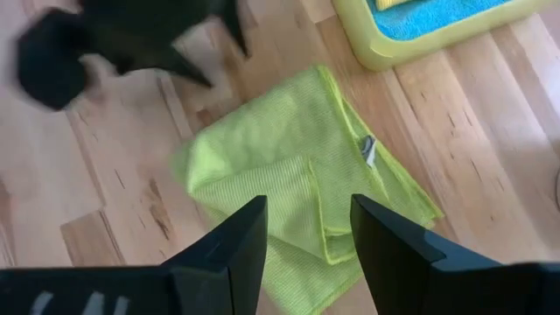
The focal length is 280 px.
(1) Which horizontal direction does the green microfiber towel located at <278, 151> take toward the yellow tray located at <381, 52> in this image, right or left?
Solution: right
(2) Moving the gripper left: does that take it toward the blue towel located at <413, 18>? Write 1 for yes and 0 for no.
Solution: 0
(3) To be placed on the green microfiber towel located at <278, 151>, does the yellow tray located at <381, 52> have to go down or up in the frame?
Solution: down
